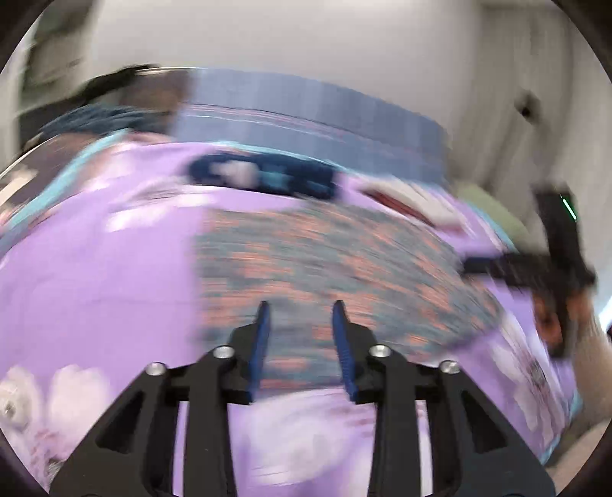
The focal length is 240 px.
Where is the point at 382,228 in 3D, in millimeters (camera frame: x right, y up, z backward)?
(146, 38, -420)

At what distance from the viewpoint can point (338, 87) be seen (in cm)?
101.2

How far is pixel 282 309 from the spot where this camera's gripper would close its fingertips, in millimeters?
93

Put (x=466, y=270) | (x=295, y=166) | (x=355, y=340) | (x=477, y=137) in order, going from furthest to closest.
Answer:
(x=477, y=137)
(x=295, y=166)
(x=466, y=270)
(x=355, y=340)

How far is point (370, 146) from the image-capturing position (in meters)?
1.09

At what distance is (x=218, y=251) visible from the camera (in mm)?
259

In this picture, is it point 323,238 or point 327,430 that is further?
point 323,238

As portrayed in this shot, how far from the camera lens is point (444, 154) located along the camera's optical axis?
3.947 feet

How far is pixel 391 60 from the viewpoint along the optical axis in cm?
105.5

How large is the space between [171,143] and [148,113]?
1.508 feet

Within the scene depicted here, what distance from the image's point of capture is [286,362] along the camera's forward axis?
0.18 m

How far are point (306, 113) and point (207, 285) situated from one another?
1013 mm

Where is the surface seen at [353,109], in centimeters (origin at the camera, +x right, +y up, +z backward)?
(25.5, 71.3, -104.6)

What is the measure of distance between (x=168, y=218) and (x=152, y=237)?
0.06 m

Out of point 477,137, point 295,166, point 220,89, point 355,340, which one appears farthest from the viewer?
point 477,137

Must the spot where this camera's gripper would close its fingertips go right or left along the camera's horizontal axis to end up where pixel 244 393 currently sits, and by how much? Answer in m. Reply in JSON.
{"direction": "left", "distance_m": 0.018}

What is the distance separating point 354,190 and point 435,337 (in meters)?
0.54

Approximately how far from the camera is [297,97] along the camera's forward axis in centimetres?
95.8

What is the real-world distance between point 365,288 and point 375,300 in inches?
0.83

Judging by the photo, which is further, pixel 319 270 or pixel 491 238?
pixel 491 238

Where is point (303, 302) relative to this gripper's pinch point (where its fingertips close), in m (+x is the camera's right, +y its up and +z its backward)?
(0.000, -0.020, -0.104)

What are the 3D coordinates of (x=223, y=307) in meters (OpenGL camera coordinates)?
(-0.071, -0.053, -0.198)

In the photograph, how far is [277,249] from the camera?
0.974ft

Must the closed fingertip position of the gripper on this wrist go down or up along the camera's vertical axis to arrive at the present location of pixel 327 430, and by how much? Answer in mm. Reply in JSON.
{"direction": "down", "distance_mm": 103}

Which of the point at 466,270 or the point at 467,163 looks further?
the point at 467,163

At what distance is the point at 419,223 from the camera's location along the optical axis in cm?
47.0

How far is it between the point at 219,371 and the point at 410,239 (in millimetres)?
432
